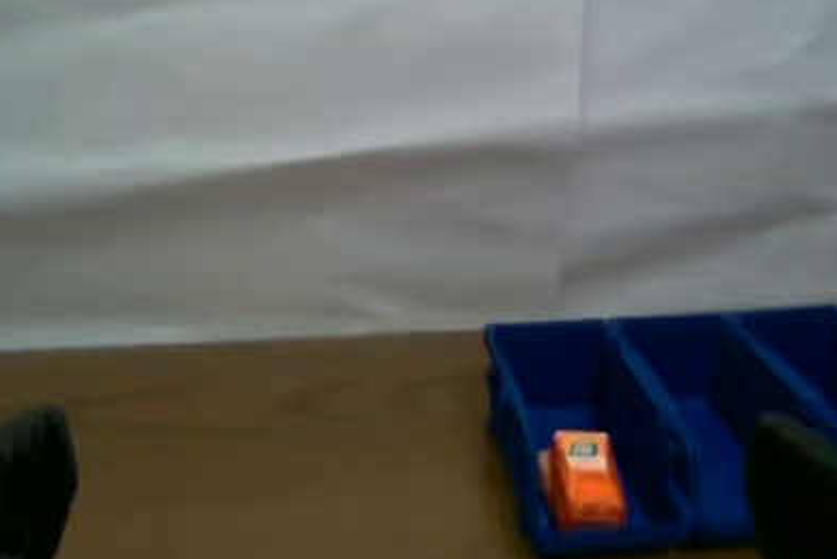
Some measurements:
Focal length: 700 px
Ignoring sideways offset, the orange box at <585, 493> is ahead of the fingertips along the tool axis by 9.4 inches.
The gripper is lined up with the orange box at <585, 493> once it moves 4.0 inches to the right and 11.1 inches down.
